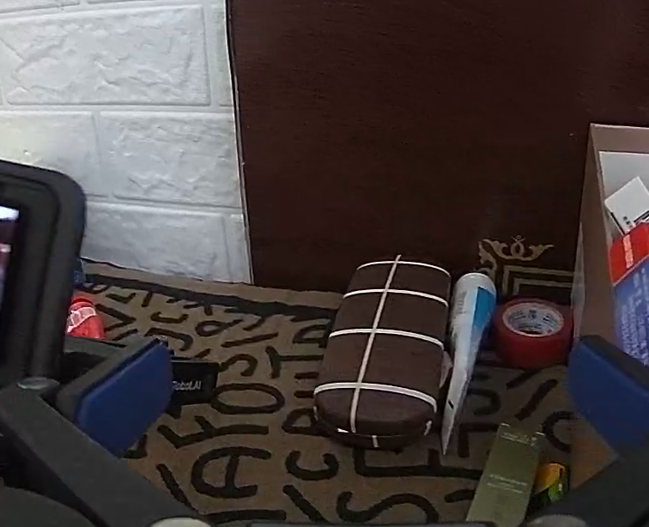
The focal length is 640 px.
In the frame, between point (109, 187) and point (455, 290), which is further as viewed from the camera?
point (109, 187)

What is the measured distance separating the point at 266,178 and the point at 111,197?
0.459 feet

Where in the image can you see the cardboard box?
(591, 246)

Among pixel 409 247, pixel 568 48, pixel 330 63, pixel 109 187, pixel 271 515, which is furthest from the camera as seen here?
pixel 109 187

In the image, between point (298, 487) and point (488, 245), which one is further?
point (488, 245)

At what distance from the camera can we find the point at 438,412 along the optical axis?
1.000 feet

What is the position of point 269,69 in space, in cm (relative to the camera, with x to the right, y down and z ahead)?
(-3.4, -11.6, 37.4)

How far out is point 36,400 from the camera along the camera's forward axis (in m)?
0.087

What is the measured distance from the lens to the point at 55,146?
46.1 centimetres

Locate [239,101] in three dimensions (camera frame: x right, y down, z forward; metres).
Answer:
(-0.054, -0.100, 0.390)

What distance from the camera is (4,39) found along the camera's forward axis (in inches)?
16.82

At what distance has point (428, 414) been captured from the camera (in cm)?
28.6

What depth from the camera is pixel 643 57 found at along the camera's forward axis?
1.007 ft

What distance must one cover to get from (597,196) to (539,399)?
0.111 m

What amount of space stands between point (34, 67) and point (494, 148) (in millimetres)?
337

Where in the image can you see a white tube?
(470, 336)

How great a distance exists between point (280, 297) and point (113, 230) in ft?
0.518

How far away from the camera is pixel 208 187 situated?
1.453ft

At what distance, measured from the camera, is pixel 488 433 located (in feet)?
0.982
